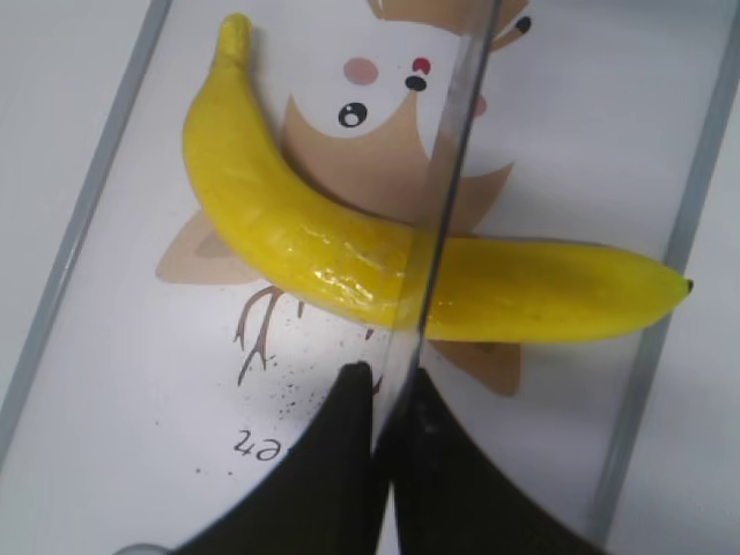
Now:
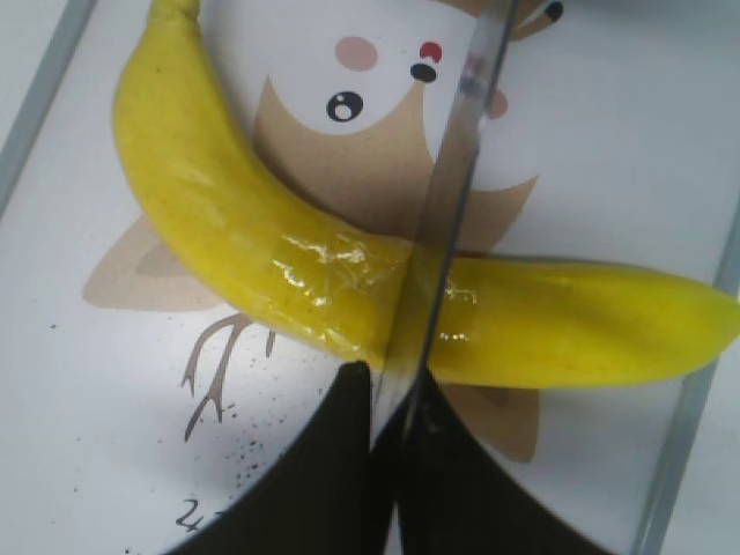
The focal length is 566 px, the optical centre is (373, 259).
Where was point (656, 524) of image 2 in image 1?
[626, 449]
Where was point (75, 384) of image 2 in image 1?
[153, 342]
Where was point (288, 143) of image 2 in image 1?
[308, 147]
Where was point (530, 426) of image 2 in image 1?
[514, 369]
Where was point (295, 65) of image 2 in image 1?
[312, 84]
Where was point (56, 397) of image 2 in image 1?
[139, 352]
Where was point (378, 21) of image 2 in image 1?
[377, 43]
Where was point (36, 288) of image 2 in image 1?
[121, 269]
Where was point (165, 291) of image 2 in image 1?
[218, 269]
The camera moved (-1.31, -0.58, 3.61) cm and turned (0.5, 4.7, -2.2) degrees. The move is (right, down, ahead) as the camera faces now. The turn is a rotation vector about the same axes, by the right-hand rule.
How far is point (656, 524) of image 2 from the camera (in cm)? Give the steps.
Match in image 1: (626, 449)
Lens distortion: small
Corrected for the turn = (626, 449) rotated by (-0.5, -4.7, 2.2) degrees = (566, 457)
Shift in x = 566 − 656 = -90 px
Pixels from centre = 566 − 373 = 193 px
Depth = (focal length × move right − pixels from centre × move ahead) / shift = (566 × (-1.31) − 193 × 3.61) / (-90) = (-741.46 − 696.73) / (-90) = -1438.19 / (-90) = 16.0 cm
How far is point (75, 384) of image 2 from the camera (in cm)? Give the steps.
Match in image 1: (153, 342)
Lens distortion: small
Corrected for the turn = (153, 342) rotated by (-0.5, -4.7, 2.2) degrees = (94, 340)
Shift in y = 340 − 384 = -44 px
Pixels from centre = 340 − 259 = 81 px
Depth = (focal length × move down − pixels from centre × move ahead) / shift = (566 × (-0.58) − 81 × 3.61) / (-44) = (-328.28 − 292.41) / (-44) = -620.69 / (-44) = 14.1 cm
